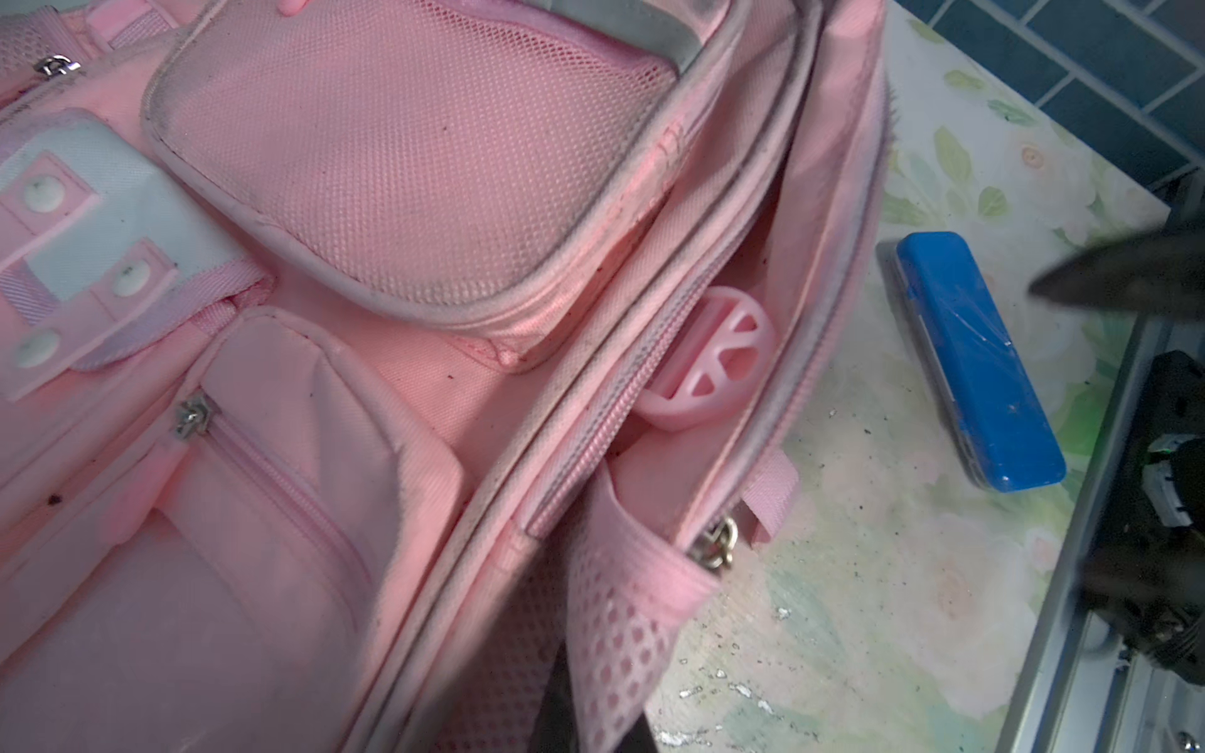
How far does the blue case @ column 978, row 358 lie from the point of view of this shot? approximately 25.4 centimetres
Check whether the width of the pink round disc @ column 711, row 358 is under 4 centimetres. yes
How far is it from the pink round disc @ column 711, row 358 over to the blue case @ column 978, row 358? approximately 27.3 centimetres
